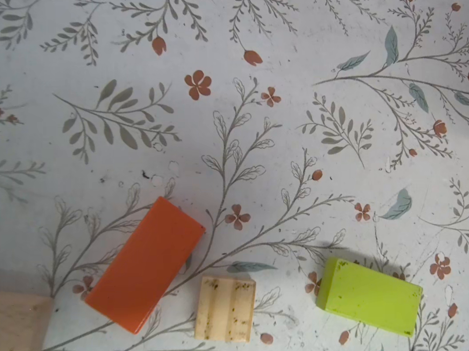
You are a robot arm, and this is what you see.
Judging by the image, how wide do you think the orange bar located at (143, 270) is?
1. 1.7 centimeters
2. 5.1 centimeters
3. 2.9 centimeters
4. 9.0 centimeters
3
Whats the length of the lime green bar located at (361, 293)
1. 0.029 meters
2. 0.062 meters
2
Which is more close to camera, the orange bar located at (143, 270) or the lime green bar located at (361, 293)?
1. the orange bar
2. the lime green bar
1
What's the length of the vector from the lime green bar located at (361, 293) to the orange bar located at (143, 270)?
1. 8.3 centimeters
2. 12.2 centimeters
2
